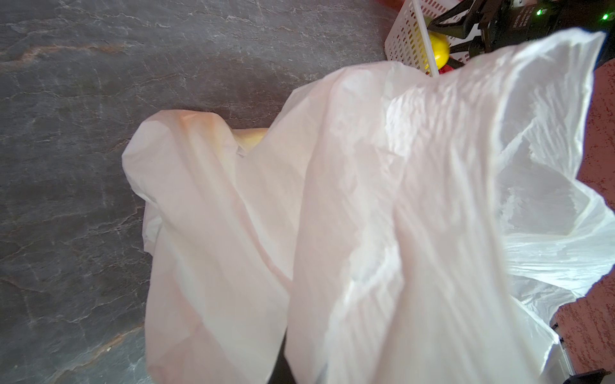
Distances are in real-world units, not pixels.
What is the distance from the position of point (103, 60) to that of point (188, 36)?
0.328 ft

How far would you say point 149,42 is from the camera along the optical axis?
0.256 metres

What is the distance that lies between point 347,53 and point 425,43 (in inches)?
5.27

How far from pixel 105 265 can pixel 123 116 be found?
14.0cm

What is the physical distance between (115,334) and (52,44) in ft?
0.877

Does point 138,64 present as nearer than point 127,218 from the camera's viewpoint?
No

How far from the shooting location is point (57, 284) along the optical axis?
17.6cm

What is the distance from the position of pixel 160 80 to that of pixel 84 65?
0.218ft

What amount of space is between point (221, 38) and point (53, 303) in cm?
32.2

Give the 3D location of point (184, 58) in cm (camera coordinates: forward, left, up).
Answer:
(27.0, 15.1, 15.4)

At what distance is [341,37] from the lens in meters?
0.419

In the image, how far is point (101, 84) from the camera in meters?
0.224

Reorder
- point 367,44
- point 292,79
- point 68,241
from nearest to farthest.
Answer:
point 68,241
point 292,79
point 367,44

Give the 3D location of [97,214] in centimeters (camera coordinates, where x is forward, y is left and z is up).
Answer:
(19.7, 18.9, -2.1)

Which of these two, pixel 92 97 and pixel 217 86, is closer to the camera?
pixel 92 97

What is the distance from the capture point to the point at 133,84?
23.7cm

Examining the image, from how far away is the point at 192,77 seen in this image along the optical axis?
269mm

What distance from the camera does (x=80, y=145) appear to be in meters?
0.204

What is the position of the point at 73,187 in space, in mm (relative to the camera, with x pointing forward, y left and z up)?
(194, 209, 2)

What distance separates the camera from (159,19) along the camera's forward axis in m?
0.268

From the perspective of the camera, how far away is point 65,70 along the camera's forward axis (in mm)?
214

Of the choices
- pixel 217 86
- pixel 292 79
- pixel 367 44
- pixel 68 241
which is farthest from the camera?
pixel 367 44

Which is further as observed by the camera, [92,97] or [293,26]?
[293,26]
